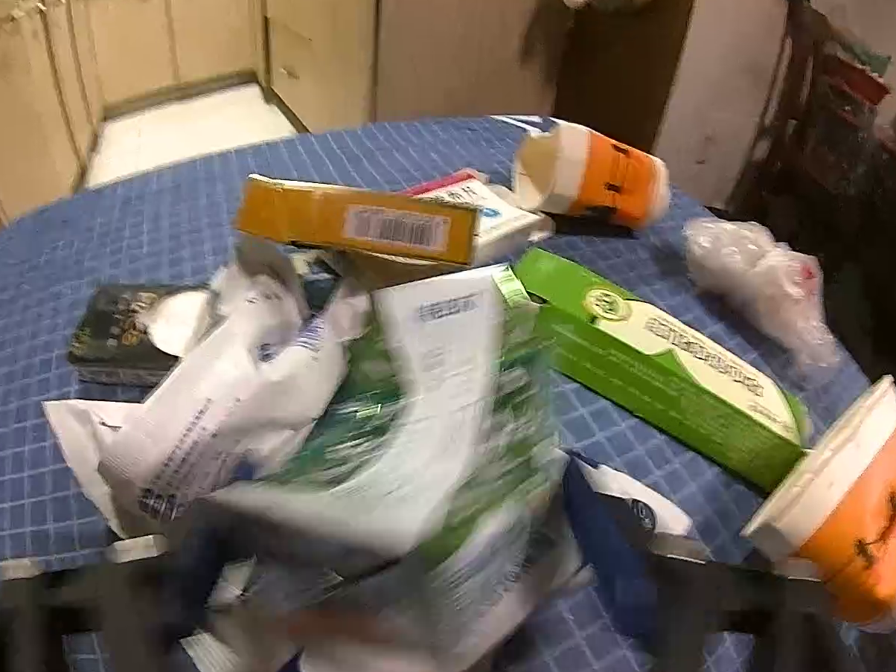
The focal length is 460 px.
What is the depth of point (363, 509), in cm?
7.5
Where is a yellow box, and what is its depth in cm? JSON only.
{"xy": [289, 212], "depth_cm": 16.0}
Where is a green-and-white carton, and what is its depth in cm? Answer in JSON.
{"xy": [620, 346], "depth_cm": 17.8}
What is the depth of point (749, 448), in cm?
15.2
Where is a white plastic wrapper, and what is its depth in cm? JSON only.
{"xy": [772, 283], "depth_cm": 19.0}
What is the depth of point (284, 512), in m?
0.074
